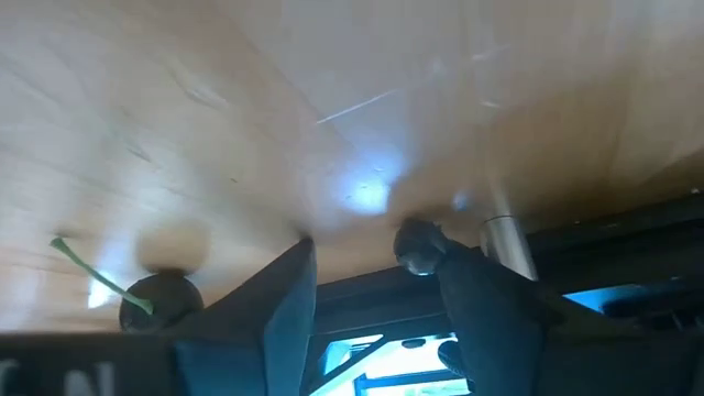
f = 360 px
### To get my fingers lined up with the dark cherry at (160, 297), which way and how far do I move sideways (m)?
0.072 metres to the left

